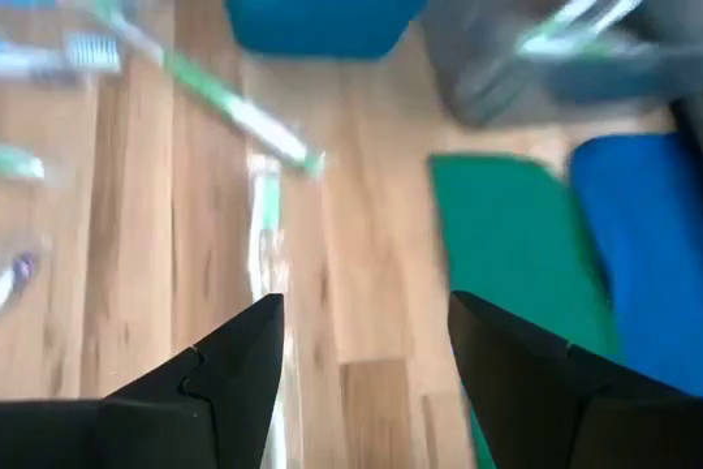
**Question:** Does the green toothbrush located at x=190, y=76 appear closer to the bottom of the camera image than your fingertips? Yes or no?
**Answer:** no

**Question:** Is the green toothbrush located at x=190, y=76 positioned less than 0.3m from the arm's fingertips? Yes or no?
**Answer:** yes

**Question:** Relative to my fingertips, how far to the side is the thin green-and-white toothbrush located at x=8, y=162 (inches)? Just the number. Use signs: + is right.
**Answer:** -7.5

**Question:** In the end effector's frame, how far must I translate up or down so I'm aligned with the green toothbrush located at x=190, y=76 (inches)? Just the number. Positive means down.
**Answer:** -2.2

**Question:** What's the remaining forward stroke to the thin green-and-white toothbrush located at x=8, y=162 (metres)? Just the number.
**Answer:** 0.134

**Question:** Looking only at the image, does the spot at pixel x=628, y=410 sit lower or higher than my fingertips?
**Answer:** lower

